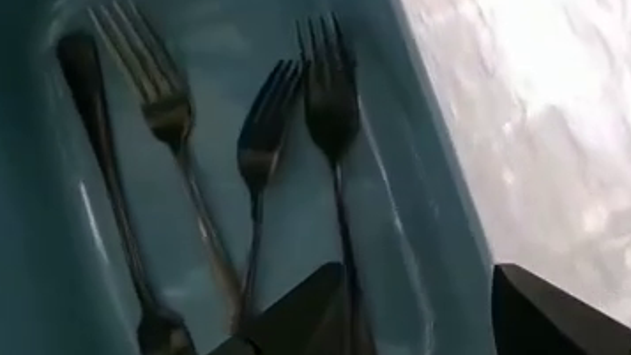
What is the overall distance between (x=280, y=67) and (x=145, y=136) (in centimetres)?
7.5

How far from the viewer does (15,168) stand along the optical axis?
10.49 inches

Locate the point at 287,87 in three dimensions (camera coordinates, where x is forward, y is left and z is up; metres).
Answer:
(0.270, 0.013, 0.042)

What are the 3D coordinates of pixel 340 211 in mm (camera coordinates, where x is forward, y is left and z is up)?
(258, -12, -15)

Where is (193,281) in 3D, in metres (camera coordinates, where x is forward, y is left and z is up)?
(0.276, 0.057, -0.050)

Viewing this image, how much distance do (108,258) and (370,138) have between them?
139mm

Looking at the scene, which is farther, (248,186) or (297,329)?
(248,186)

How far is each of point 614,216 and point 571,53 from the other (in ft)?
0.25

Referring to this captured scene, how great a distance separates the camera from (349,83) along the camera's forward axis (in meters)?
0.26

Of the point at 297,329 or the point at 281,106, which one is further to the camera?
the point at 281,106

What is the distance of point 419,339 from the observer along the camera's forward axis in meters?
0.25

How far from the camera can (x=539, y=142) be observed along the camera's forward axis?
0.25 meters

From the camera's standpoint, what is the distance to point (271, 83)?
0.888 ft

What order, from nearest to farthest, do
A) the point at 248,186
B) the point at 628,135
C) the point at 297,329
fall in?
the point at 297,329 < the point at 628,135 < the point at 248,186

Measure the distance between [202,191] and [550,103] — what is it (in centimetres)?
16.8

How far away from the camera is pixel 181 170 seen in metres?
0.28

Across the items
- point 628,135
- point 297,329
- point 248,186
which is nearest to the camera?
point 297,329

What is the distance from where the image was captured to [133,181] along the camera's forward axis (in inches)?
11.27

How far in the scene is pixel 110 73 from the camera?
29.1cm

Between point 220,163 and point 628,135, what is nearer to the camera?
point 628,135

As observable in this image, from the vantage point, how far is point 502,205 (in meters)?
0.25

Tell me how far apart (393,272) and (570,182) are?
0.288 feet

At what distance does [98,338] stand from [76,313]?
0.01 meters
